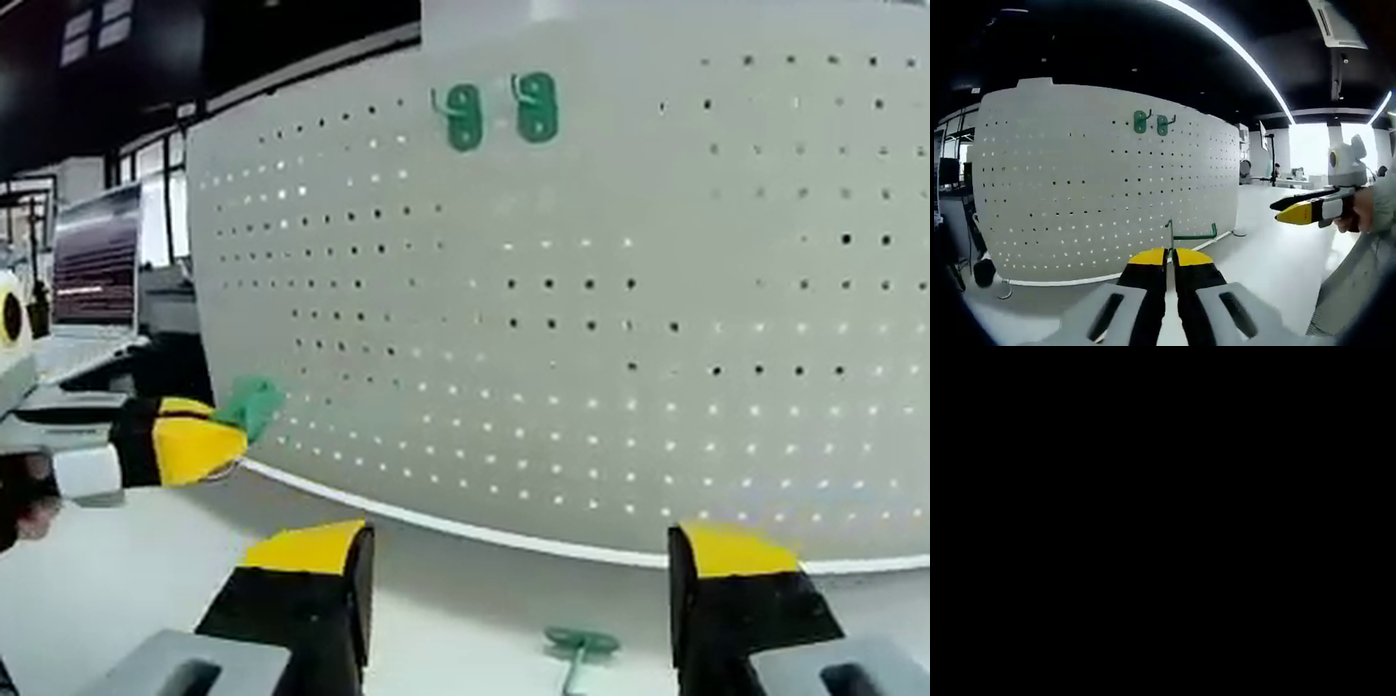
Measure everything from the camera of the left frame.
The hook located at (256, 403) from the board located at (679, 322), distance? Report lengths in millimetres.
234mm

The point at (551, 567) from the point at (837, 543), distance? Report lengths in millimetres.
205mm

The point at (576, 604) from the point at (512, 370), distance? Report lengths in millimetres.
166mm

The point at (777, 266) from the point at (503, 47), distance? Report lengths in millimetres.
215mm

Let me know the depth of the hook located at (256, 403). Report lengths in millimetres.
Roughly 233mm from the viewpoint.

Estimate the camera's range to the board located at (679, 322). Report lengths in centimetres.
Somewhere near 28.5cm.

